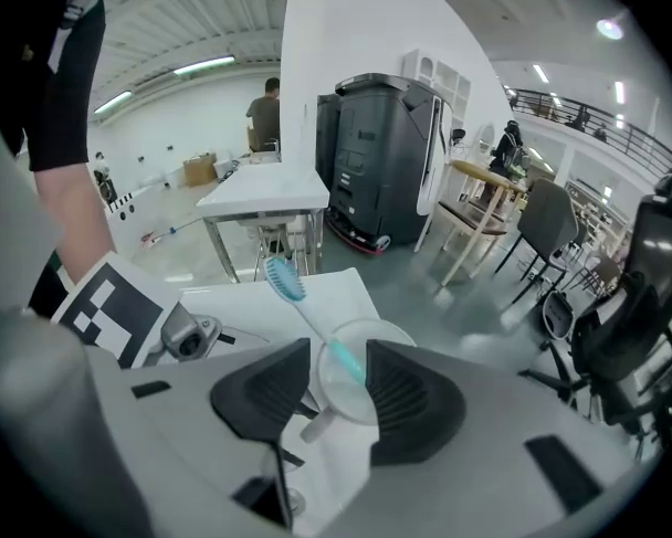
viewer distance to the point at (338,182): 105 cm
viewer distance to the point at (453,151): 149 cm
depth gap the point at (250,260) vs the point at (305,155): 41 cm
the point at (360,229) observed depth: 103 cm
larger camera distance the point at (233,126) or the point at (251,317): the point at (233,126)
